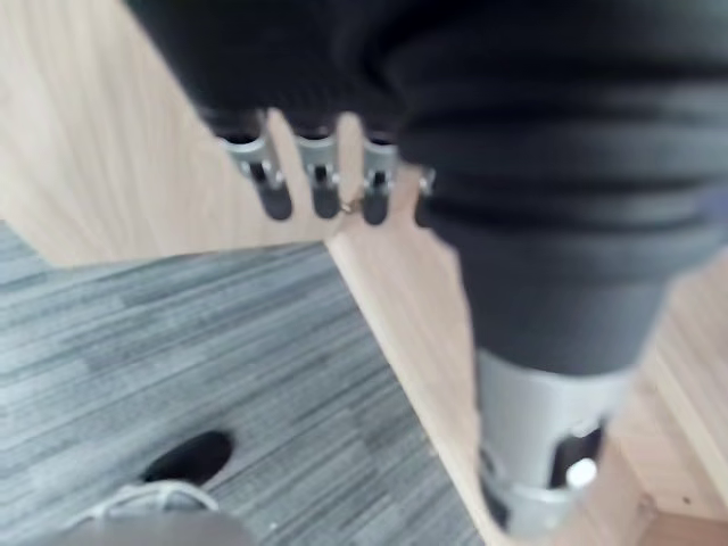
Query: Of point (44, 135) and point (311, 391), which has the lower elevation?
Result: point (311, 391)
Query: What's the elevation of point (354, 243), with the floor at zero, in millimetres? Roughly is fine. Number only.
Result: 71
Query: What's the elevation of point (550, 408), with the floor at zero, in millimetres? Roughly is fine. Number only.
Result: 602
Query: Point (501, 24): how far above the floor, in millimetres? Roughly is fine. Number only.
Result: 628
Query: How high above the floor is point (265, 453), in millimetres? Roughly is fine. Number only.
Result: 0
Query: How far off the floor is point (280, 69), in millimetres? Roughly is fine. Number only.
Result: 603
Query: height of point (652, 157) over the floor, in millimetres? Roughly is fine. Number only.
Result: 630
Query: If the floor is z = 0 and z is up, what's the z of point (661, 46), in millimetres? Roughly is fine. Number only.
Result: 635
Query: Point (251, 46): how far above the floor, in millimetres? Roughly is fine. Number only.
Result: 605
